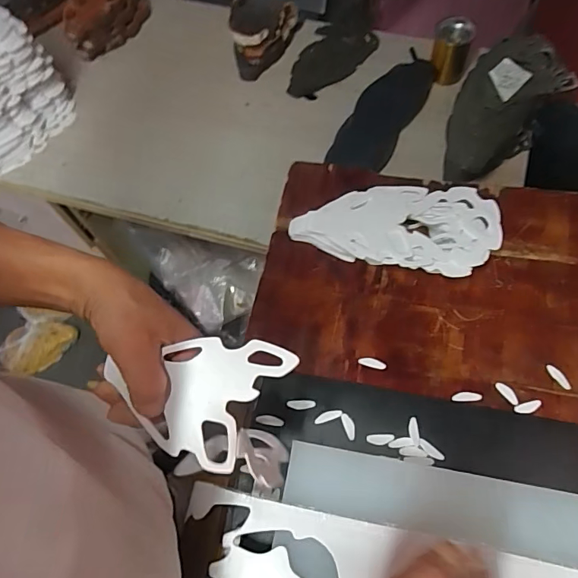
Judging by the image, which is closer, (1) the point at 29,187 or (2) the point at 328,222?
(2) the point at 328,222

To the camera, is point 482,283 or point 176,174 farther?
point 176,174

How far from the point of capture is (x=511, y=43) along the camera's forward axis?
729 millimetres

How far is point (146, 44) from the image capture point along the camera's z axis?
41.28 inches

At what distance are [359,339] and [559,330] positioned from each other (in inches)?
9.40

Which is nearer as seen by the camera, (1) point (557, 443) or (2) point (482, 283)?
(1) point (557, 443)

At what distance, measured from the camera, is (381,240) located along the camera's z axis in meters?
0.563

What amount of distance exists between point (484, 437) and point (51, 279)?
1.483 ft

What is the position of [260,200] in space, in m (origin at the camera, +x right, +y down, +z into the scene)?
(-0.050, -0.158, 0.838)

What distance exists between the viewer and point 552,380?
502 mm

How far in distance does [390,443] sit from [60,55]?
40.85 inches

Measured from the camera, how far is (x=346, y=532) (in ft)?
1.426

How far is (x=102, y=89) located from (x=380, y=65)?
591 millimetres

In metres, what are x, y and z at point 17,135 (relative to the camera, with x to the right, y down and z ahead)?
(-0.505, -0.284, 0.894)

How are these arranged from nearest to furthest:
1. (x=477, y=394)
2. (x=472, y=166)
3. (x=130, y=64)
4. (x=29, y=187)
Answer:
(x=477, y=394) → (x=472, y=166) → (x=29, y=187) → (x=130, y=64)

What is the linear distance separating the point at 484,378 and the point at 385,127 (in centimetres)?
51.2

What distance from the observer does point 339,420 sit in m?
0.511

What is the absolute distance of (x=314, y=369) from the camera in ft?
1.776

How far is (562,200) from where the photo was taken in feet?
1.969

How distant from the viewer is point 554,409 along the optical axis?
0.489m

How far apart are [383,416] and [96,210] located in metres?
0.648

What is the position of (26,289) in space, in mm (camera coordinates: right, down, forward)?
(-209, 1, 377)

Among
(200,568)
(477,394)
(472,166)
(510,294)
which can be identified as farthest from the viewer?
(472,166)
